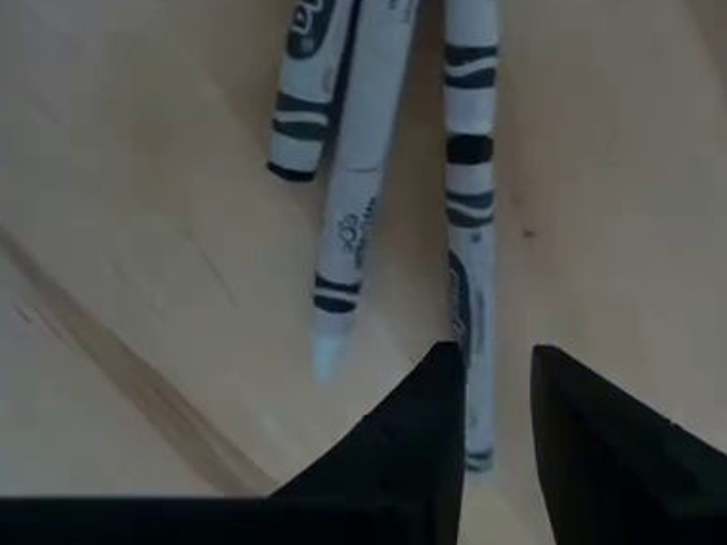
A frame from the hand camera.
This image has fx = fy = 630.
To come in line with the gripper, the silvery-grey crayon at column 305, row 113 has to travel across the image to the right.
The horizontal direction the silvery-grey crayon at column 305, row 113 must move in the image to reach the silvery-white crayon at column 469, row 117 is right.
